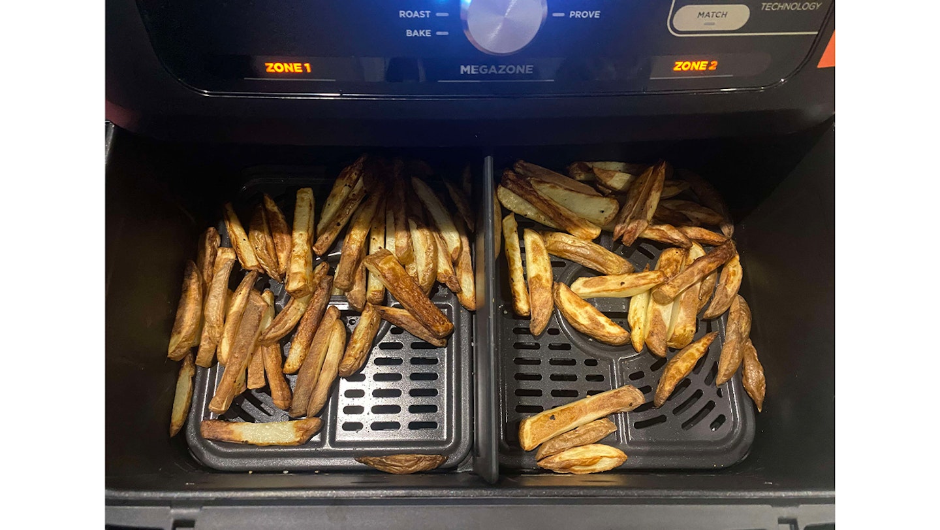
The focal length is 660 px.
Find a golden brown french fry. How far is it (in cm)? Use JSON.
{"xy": [576, 414], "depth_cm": 43.1}
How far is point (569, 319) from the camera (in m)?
0.462
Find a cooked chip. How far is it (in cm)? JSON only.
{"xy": [262, 431], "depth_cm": 42.2}
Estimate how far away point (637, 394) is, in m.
0.438
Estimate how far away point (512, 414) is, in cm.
44.7
